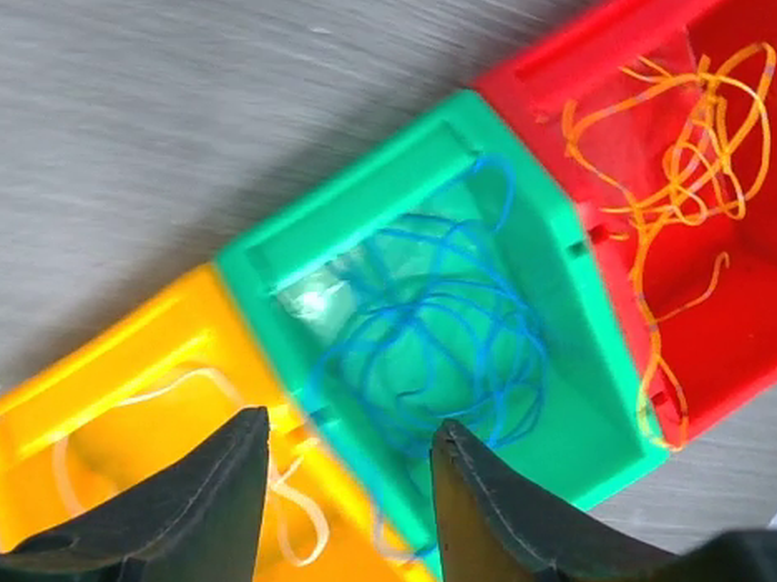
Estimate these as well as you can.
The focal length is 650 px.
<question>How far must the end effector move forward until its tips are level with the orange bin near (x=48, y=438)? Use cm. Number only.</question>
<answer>5.1</answer>
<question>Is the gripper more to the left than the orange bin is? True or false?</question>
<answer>False</answer>
